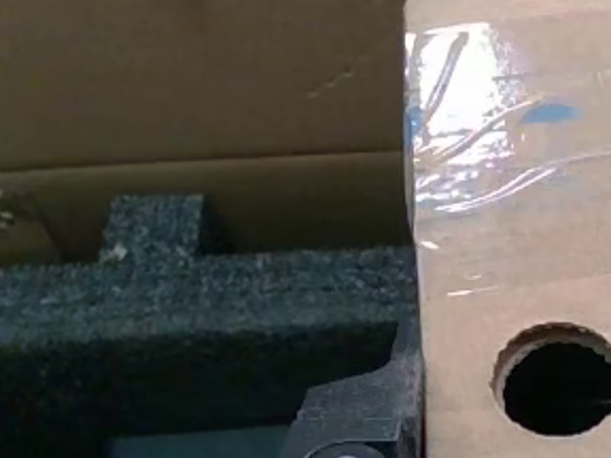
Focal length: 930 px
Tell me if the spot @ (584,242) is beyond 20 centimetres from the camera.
nope
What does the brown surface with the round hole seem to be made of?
Cardboard
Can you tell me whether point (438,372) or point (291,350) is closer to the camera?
point (438,372)
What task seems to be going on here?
Packing or unpacking a box
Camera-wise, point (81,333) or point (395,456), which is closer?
point (395,456)
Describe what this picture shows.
A close view into an open cardboard box with dark foam padding inside, beside a brown flap with shiny clear tape and a round hole, with a dark gripper-like part at the bottom.
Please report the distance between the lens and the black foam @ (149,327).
~40.3 centimetres
